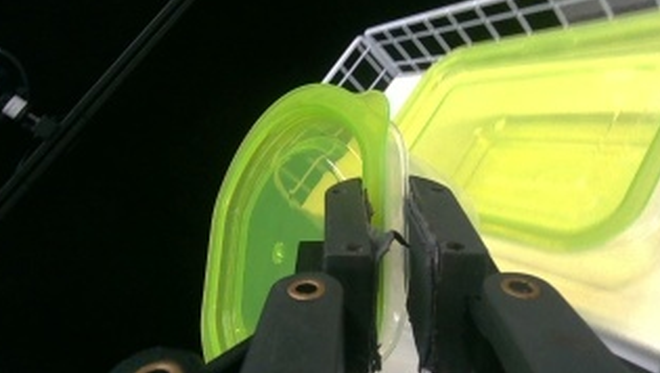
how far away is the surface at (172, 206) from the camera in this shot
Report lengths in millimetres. 1168
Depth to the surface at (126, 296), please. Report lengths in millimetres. 1147
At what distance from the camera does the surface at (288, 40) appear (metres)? 1.241
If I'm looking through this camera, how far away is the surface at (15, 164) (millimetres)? 1009
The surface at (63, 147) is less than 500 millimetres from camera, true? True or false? false
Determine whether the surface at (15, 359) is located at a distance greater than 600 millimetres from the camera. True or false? true
